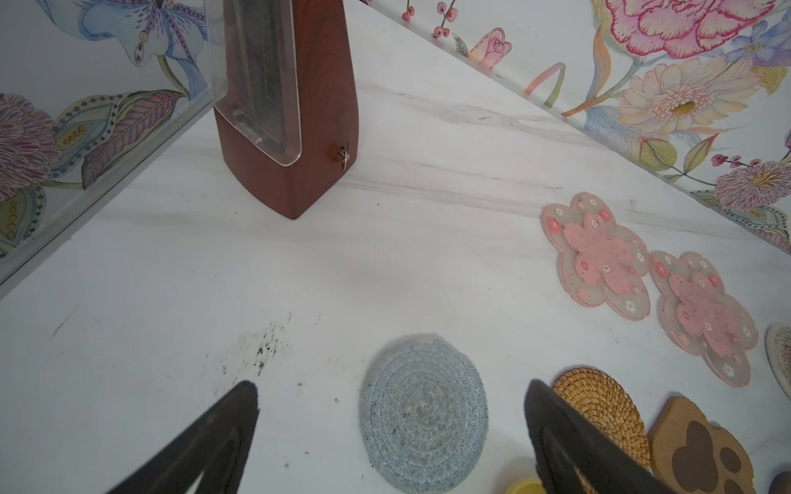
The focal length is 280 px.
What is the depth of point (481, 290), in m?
0.28
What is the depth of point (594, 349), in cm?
28.9
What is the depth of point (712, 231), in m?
0.41
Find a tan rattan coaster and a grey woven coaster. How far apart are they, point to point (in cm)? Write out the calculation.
Tan rattan coaster: at (591, 392), depth ≈ 26.5 cm
Grey woven coaster: at (424, 412), depth ≈ 22.9 cm
Difference across the image ≈ 16.4 cm
Depth difference = 26.5 − 22.9 = 3.6 cm
Straight-line distance = √(difference across the image² + depth difference²) = √(16.4² + 3.6²) = 16.8 cm
